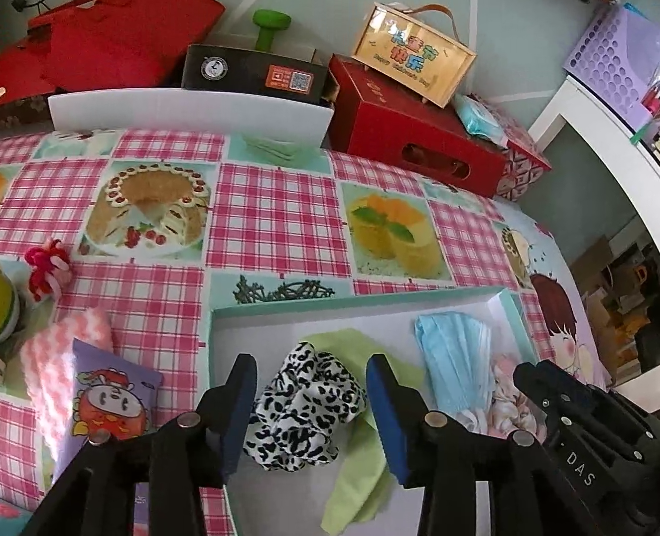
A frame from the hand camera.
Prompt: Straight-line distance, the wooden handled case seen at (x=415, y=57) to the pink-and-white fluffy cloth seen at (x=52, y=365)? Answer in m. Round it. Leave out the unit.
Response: 0.62

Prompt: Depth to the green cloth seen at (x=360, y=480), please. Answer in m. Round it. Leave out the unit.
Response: 0.15

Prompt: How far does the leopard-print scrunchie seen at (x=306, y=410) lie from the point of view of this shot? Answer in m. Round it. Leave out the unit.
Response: 0.14

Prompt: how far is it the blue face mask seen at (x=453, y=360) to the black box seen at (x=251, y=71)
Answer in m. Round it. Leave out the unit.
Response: 0.37

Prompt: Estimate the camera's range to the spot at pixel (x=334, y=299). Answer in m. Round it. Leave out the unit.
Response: 0.21

